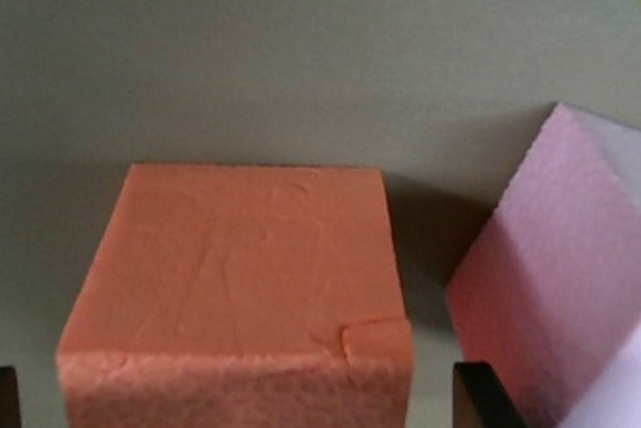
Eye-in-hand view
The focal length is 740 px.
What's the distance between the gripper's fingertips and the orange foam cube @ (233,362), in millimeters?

47mm

